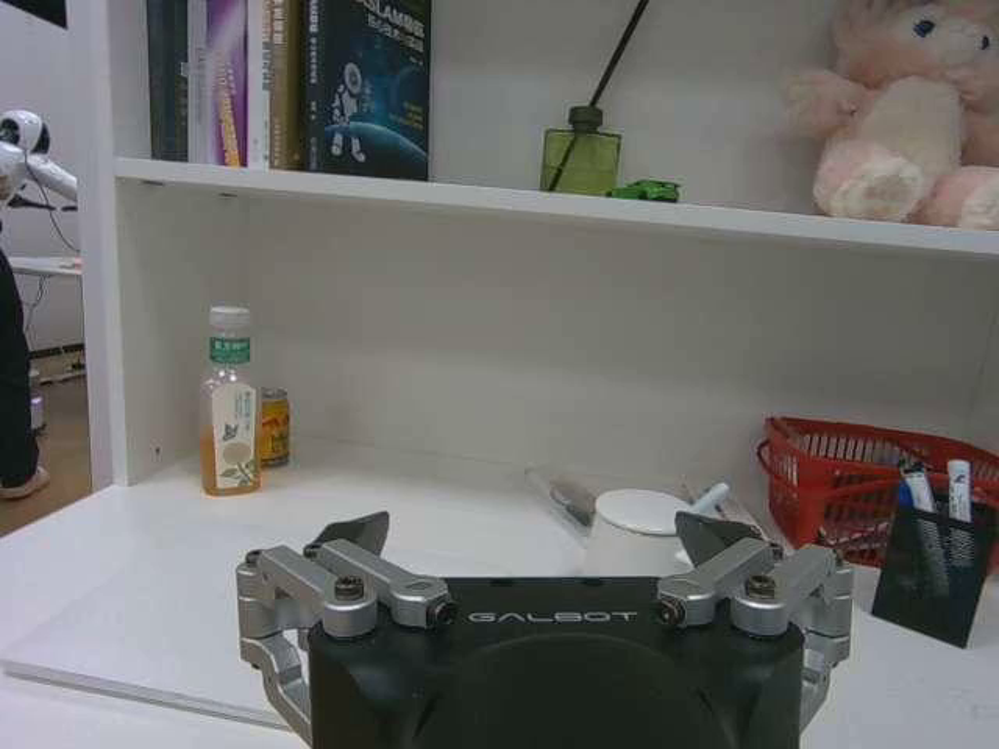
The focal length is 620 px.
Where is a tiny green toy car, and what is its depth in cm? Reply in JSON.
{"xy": [657, 191], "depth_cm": 55.3}
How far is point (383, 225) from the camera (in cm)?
81.3
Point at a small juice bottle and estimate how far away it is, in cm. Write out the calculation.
Pixel: (230, 398)
Opposite edges: (230, 308), (230, 495)
Apparent span = 495 − 308 = 187 px
Physical span ≈ 20.4 cm
Depth = focal length × physical span ÷ apparent span = 620 × 20.4 ÷ 187 = 67.6 cm
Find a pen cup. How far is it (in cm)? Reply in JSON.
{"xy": [934, 570], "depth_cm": 52.4}
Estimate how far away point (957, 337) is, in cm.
74.7
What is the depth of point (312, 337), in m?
0.860
